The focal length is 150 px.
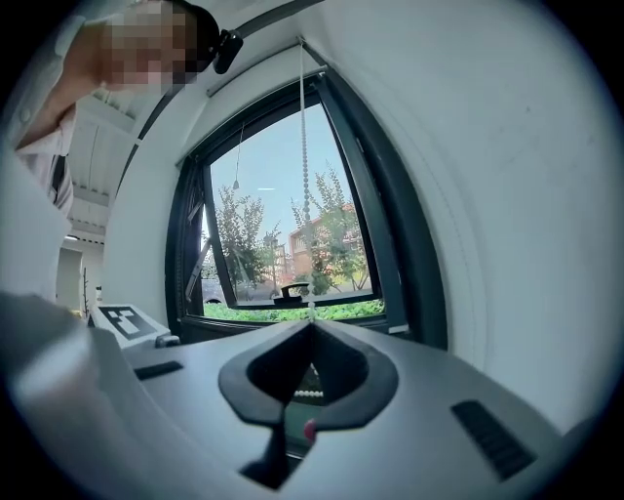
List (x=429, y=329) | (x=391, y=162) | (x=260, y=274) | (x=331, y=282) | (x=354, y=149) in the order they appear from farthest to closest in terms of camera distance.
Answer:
(x=260, y=274), (x=331, y=282), (x=354, y=149), (x=391, y=162), (x=429, y=329)

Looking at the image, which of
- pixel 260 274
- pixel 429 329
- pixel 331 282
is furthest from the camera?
pixel 260 274

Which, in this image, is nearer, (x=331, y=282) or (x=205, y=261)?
(x=331, y=282)

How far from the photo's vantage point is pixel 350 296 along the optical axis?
471 millimetres

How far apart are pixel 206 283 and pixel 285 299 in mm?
384

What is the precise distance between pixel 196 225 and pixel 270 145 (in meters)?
0.486

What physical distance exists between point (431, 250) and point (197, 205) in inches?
33.51

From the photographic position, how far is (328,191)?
0.477 metres

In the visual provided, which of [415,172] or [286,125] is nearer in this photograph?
[415,172]

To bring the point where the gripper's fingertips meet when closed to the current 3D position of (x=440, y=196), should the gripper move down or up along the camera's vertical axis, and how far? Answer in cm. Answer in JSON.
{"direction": "up", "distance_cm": 11.1}

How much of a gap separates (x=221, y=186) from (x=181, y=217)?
0.244 meters

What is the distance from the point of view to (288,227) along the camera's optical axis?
53.3 cm

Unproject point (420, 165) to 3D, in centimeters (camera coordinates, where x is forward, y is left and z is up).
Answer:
(15.5, -14.4, 10.8)

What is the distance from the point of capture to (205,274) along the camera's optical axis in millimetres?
583

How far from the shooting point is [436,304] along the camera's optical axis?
0.158m

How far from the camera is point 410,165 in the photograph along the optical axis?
0.180 meters

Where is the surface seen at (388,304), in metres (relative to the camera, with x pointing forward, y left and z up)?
(0.212, -0.123, -0.092)

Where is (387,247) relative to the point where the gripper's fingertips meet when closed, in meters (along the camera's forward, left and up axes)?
(0.121, -0.131, 0.052)

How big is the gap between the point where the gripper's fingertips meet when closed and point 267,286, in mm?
511

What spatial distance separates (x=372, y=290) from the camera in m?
0.437

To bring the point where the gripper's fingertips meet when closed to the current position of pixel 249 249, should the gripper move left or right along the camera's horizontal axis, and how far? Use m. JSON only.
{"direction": "left", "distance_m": 0.259}

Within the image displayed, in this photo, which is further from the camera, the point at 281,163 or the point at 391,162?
the point at 281,163

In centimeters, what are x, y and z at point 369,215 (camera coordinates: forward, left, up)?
(24.6, -10.0, 5.5)

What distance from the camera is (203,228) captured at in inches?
24.26

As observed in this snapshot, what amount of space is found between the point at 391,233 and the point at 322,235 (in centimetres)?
28.0

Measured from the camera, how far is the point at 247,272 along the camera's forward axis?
0.603 m

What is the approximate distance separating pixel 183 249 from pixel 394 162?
0.731m
